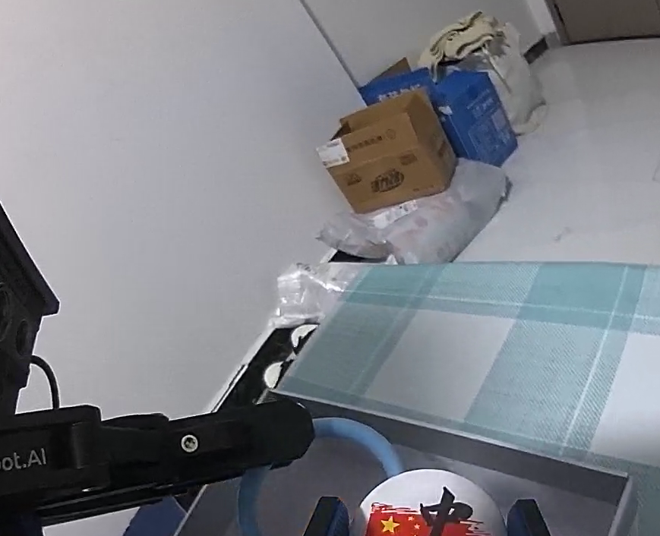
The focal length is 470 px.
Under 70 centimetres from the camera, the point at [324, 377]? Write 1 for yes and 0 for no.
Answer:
1
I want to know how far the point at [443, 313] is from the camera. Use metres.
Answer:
0.300
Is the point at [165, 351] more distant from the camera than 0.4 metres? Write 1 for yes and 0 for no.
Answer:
1
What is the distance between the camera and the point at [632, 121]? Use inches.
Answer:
46.3
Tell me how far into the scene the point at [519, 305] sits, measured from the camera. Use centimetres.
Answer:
26.7
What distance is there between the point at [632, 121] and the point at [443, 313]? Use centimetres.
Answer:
129.8
